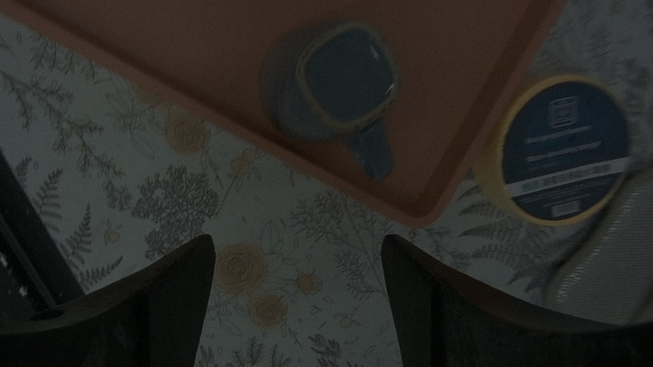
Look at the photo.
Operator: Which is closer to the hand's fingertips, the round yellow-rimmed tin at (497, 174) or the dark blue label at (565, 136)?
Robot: The round yellow-rimmed tin.
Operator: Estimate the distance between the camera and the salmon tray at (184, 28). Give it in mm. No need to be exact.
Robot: Roughly 235 millimetres.
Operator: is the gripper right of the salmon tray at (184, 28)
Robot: Yep.
